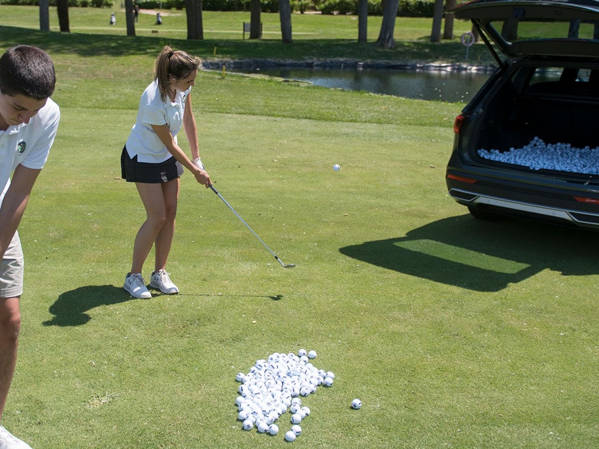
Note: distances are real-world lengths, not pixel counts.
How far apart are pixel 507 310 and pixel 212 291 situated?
233 centimetres

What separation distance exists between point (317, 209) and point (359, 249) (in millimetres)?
1410

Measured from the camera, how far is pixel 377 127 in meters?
15.3

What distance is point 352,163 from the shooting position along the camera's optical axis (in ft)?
37.0

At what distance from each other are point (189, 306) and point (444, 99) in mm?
20646

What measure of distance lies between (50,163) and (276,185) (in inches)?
128

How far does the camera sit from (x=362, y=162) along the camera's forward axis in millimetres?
11364

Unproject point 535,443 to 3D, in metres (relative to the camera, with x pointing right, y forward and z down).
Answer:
(1.27, 4.20, 1.19)

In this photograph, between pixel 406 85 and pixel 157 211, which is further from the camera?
pixel 406 85

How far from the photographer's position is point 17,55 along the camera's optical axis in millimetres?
3097

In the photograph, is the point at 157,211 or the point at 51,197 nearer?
the point at 157,211

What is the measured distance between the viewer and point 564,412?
4569 millimetres

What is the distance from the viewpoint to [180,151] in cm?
585

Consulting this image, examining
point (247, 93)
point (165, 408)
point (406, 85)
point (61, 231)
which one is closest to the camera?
point (165, 408)

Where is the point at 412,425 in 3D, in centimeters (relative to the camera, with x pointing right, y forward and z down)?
(63, 429, 113)

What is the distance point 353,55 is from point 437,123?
74.0 feet

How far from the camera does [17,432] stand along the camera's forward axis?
13.0 ft

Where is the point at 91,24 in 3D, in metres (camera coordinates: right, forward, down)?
(-15.29, 55.70, -14.67)

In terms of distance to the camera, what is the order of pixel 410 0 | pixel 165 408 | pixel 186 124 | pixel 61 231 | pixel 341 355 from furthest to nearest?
pixel 410 0 → pixel 61 231 → pixel 186 124 → pixel 341 355 → pixel 165 408

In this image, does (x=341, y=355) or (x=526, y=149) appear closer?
(x=341, y=355)

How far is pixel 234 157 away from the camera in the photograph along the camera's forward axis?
11.5 m

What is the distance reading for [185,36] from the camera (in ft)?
146

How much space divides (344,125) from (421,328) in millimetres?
9984
